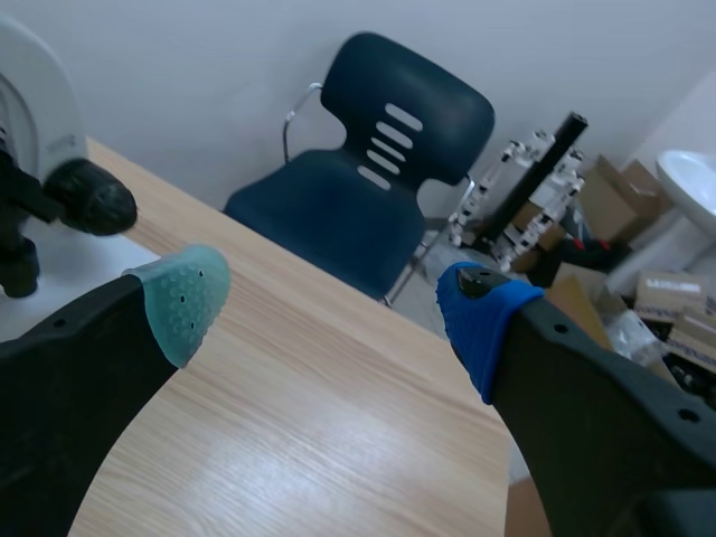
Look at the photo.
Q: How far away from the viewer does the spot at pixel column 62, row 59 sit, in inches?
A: 39 in
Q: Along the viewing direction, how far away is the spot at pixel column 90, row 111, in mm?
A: 1104 mm
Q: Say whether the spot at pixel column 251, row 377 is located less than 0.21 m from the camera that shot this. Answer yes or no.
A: no
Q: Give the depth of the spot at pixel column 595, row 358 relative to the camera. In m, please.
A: 0.08 m
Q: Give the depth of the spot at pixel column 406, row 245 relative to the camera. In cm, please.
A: 120 cm
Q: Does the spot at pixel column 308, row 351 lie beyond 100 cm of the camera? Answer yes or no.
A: no
